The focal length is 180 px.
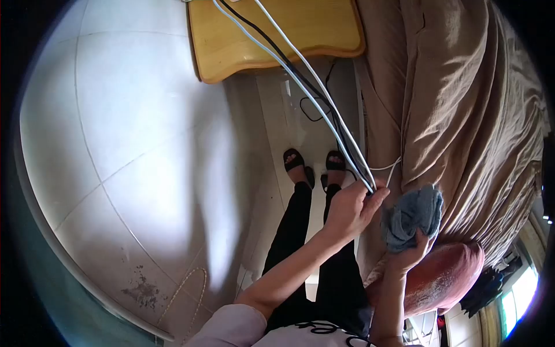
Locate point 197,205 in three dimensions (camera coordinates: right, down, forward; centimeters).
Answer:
(-20.4, 6.6, 37.2)

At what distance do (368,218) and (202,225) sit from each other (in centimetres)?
35.6

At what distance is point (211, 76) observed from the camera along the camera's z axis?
351mm

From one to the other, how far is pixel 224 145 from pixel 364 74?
429mm

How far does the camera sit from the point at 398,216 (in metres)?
0.27

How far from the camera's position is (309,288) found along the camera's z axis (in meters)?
0.53

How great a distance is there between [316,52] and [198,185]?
394mm

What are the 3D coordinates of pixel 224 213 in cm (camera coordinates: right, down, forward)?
(-17.5, 10.5, 48.3)

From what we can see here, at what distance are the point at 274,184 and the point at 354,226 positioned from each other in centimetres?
81.7

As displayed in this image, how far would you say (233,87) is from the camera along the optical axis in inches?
22.18

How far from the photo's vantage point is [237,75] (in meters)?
0.56

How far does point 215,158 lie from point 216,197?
0.346 ft

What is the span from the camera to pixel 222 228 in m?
0.46

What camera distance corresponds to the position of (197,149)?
0.38m

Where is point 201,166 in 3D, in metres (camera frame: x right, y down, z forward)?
(-0.202, -0.025, 0.396)

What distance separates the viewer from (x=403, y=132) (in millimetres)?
295

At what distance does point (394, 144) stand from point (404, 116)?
8.3 centimetres

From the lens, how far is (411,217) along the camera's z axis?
285mm
